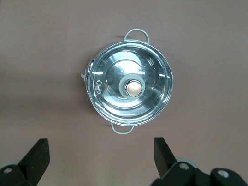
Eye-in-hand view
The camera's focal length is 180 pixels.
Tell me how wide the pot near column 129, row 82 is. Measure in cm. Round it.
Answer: Approximately 24 centimeters.
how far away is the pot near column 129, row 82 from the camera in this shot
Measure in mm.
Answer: Its depth is about 451 millimeters.
